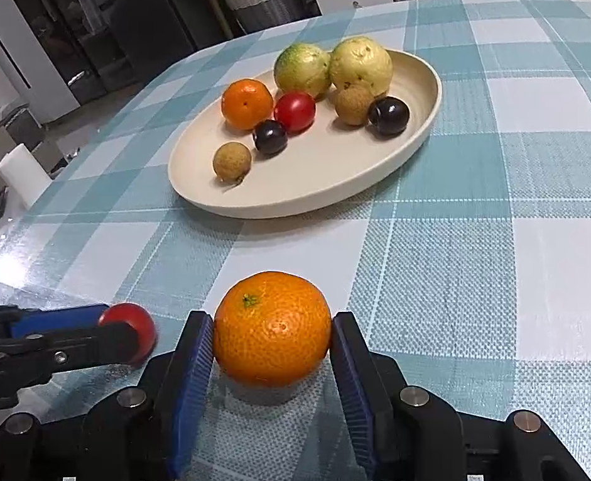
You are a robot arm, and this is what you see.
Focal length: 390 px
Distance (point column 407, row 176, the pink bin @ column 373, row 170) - No pink bin in this image
estimated 3D distance, point column 343, row 122 to point column 321, row 199 - 9.7 cm
depth of the round orange tangerine @ column 272, row 329 - 11.3 cm
camera depth of point column 434, row 339 - 14.4 cm
